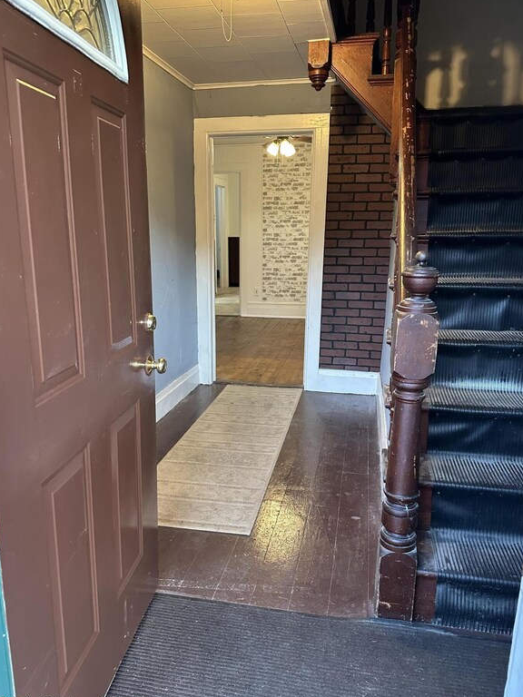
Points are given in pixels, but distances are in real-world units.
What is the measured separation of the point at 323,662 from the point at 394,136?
235cm

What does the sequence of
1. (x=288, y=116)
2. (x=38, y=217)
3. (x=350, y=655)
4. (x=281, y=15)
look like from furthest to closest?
(x=288, y=116), (x=281, y=15), (x=350, y=655), (x=38, y=217)

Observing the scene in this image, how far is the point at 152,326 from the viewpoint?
1644 mm

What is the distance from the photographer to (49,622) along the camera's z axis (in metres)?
1.09

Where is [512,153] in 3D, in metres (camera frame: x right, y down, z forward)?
(1.30, -1.01, 2.59)

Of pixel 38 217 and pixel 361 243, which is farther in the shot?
pixel 361 243

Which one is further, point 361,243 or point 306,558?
point 361,243

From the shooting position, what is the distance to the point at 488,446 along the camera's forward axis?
1993 mm

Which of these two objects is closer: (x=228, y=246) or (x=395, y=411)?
(x=395, y=411)

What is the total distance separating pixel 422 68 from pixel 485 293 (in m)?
2.42

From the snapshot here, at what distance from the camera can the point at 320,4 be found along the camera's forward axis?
243cm

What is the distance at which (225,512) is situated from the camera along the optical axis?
7.99ft

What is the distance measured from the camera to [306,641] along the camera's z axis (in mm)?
1664

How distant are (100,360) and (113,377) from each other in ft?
0.31

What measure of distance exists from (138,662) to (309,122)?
12.0 feet

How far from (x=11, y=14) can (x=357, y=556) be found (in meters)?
2.12

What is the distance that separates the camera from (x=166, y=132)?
3516 millimetres

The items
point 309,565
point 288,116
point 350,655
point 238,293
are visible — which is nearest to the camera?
point 350,655

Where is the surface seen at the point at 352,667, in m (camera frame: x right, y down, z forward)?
(0.29, 1.02, 1.56)

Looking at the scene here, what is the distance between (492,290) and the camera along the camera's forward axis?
221 cm

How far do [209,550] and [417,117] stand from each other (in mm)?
2545

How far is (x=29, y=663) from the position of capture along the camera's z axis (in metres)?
1.02

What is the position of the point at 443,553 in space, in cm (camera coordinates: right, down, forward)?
(66, 74, 179)
